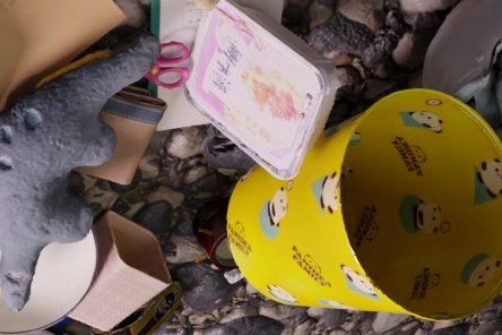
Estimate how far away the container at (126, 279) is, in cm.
124.8
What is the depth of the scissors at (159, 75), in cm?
109.3
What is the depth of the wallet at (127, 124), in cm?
113.7
